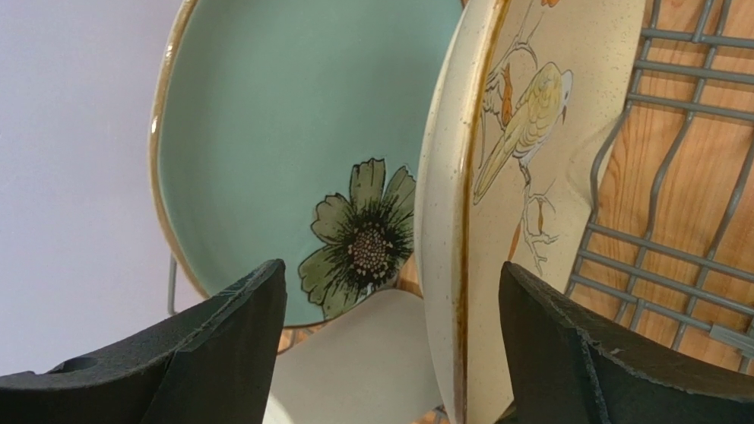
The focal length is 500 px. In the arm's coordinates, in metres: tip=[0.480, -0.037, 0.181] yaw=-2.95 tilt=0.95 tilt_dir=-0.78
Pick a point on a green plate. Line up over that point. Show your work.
Green plate: at (318, 17)
Spot straight below the gripper: (524, 237)
Gap right in the image ≈ -0.068 m
Gap up in the image ≈ 0.094 m
Image right, in the arm's axes = (cos(yaw), sin(yaw)) = (cos(-2.95), sin(-2.95)) = (-0.982, -0.190)
Image up, in the arm's axes = (-sin(yaw), cos(yaw)) = (0.190, -0.982)
Move = gap right × image right + gap up × image up = -0.068 × (-0.982, -0.190) + 0.094 × (0.190, -0.982) = (0.085, -0.079) m
New position = tip + move = (0.480, -0.037) + (0.085, -0.079) = (0.565, -0.116) m
Length of the move = √(0.085² + (-0.079)²) = 0.116 m
Lined up before the move (within 0.02 m)? 0.116 ≥ 0.02, so no
